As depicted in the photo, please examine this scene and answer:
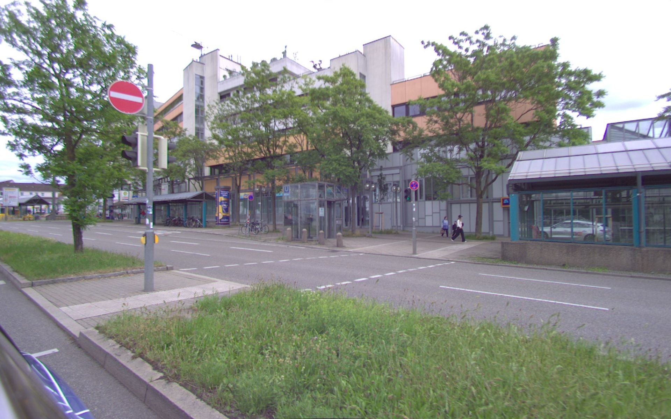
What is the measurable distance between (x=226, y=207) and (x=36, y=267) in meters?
27.9

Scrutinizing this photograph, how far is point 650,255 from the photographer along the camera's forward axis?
10.6 meters

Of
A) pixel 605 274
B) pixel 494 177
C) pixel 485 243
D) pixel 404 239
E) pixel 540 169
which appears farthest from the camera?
pixel 494 177

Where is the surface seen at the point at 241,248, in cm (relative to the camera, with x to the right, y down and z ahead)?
(-446, 197, 1759)

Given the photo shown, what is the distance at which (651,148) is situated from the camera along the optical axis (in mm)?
12602

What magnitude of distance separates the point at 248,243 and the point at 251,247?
337 cm

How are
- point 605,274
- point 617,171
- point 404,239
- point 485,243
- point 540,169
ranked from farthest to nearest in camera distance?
point 404,239, point 485,243, point 540,169, point 617,171, point 605,274

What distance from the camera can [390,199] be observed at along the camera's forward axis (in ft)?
111

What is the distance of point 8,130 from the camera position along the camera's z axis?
10457mm

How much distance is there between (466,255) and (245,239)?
15.0 m

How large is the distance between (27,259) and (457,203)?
28.2m

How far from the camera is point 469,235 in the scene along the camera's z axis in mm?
29472

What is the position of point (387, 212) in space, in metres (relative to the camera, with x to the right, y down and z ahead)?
(5.59, 0.34, 33.88)

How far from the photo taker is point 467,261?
13181mm

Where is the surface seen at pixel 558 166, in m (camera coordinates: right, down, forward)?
(8.65, -1.55, 13.20)

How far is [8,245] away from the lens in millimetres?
12326

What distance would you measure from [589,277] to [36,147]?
17.0 meters

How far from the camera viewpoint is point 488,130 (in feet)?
81.8

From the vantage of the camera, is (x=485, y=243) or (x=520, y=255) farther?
(x=485, y=243)

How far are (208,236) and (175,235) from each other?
11.7ft

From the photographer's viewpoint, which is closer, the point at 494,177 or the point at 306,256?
the point at 306,256

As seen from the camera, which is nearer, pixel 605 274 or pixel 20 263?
pixel 20 263

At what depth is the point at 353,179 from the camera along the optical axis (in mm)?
25356
